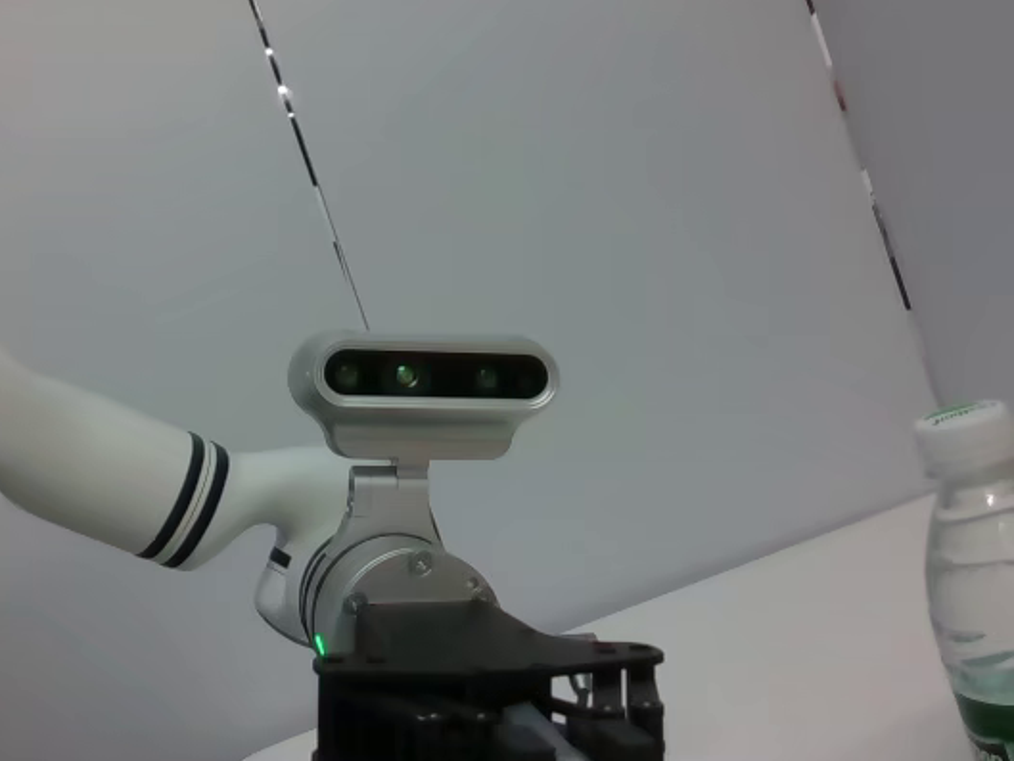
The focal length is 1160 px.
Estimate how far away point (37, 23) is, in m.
0.80
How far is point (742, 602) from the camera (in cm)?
80.2
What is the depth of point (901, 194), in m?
0.86
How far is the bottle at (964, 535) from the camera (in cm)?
42.5
